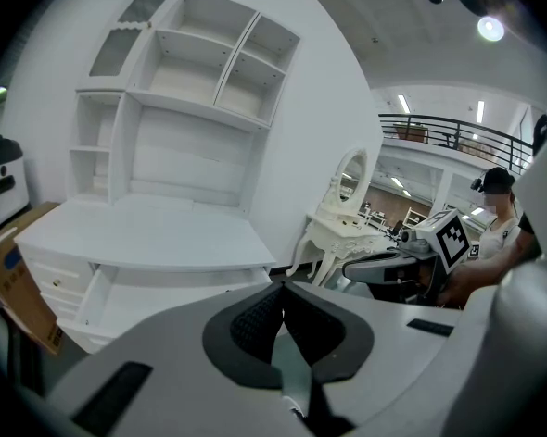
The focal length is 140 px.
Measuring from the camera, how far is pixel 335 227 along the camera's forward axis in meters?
1.15

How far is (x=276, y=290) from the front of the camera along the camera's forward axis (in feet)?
0.30

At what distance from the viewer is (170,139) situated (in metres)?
0.63

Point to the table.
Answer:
[143,235]

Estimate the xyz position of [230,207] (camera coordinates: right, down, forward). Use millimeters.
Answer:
(-285, -69, 906)

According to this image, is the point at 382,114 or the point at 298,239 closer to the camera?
the point at 298,239

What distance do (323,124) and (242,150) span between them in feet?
2.45

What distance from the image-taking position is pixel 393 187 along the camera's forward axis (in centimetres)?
455.8

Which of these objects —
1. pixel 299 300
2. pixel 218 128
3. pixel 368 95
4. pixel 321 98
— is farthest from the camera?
pixel 368 95

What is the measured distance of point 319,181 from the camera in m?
1.26

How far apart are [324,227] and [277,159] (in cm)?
70.0

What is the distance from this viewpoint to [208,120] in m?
0.68

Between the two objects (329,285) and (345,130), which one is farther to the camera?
(329,285)

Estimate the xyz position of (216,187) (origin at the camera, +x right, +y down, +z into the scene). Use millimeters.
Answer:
(-371, -199, 865)

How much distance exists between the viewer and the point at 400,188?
14.538ft

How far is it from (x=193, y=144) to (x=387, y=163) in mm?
5597

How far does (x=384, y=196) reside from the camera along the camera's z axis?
5.35m

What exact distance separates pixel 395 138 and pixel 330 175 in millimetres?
3739
